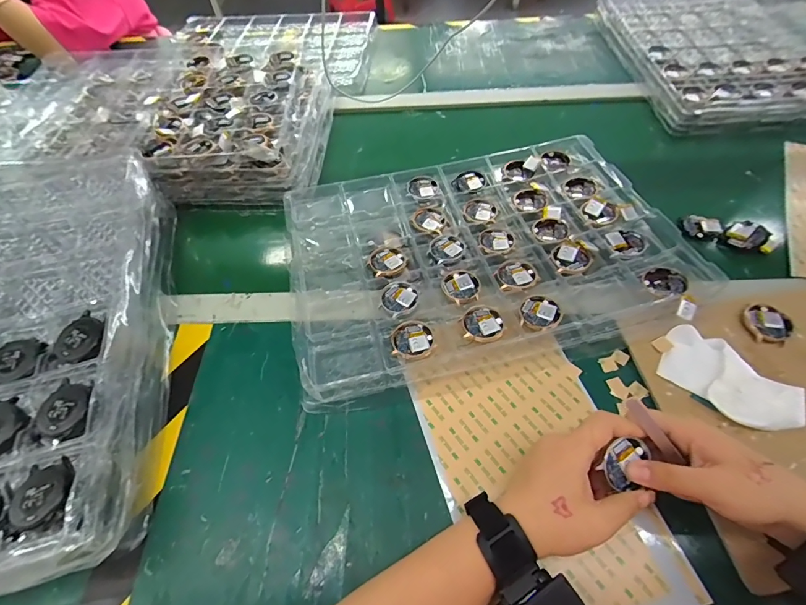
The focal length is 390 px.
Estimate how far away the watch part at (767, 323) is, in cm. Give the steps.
Opposite edges: (742, 323), (792, 323)
Physical size ≈ 5.2 cm
Size in pixels = 792 - 742 = 50 px
Distance = focal length × physical size / size in pixels = 390 × 5.2 / 50 = 40.6 cm
